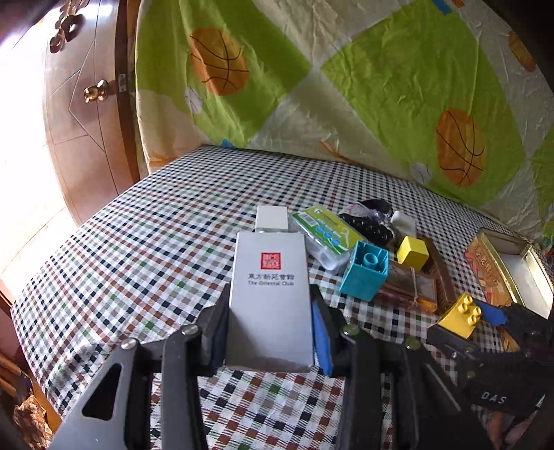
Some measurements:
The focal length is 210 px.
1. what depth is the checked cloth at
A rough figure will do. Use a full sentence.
In this image, the depth of the checked cloth is roughly 9 in.
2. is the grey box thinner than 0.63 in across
no
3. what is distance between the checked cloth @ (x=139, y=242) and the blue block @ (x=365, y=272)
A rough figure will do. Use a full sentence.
distance from the checked cloth to the blue block is roughly 9 in
